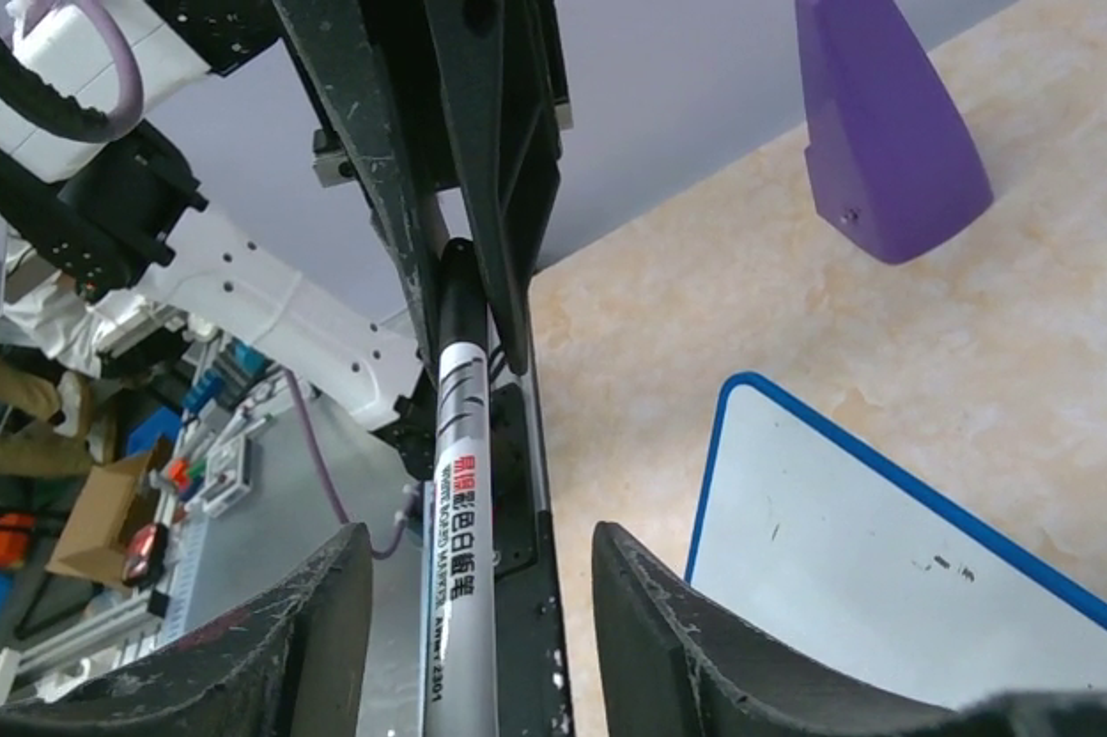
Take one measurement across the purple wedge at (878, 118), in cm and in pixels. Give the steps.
Physical span ≈ 10.0 cm
Edge pixels: (804, 153), (945, 88)
Span in the image = √((945 − 804)² + (153 − 88)²) = 155 px
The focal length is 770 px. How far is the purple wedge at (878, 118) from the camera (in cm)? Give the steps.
Distance from the camera = focal length × physical span / span in the image = 770 × 10.0 / 155 = 49.7 cm
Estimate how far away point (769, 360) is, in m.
0.586
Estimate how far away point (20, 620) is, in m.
2.971
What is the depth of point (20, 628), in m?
2.933
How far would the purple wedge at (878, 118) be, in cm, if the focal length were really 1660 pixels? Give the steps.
Distance from the camera = focal length × physical span / span in the image = 1660 × 10.0 / 155 = 107.1 cm
